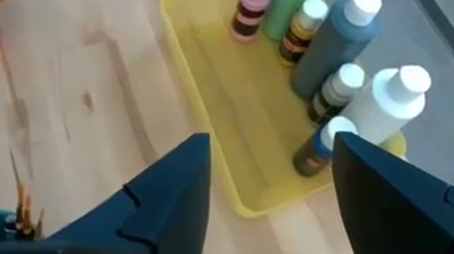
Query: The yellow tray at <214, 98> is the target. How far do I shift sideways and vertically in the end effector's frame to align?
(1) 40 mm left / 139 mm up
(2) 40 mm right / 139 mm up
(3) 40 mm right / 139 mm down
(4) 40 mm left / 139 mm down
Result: 4
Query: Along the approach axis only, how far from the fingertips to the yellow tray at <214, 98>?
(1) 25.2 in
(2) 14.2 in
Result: 2
